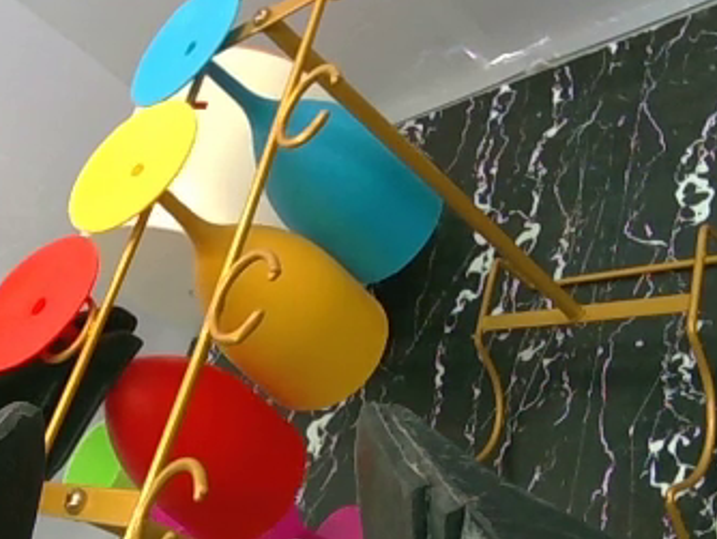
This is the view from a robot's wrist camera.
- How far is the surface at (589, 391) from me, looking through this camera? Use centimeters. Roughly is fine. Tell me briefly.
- 57 cm, roughly.
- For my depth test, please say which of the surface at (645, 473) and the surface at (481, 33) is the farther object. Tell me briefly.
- The surface at (481, 33), by depth.
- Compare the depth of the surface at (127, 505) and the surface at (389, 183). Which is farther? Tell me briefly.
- The surface at (389, 183), it's more distant.
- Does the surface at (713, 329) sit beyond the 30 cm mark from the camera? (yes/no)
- Yes
